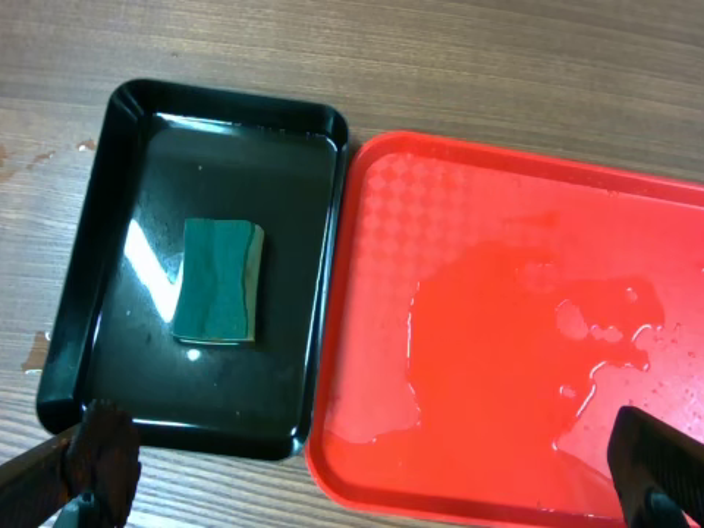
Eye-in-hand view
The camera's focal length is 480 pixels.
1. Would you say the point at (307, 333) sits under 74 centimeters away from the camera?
yes
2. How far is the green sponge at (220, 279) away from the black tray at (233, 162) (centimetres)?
about 10.7 centimeters
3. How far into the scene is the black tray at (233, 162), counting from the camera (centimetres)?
about 40.4 centimeters
